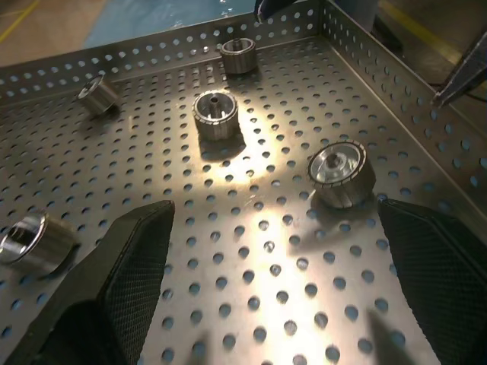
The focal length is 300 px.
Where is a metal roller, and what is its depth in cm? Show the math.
Position in the image: (340, 171)
Edge pixels: (328, 145), (357, 203)
Size in pixels = sqrt((357 - 328)^2 + (203 - 145)^2) = 65 px
Real size ≈ 4.1 cm
Depth = focal length * real size / size in pixels = 300 * 4.1 / 65 = 18.9 cm
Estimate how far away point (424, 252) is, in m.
0.077
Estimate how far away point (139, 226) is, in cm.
7.7
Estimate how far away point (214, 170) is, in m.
0.225
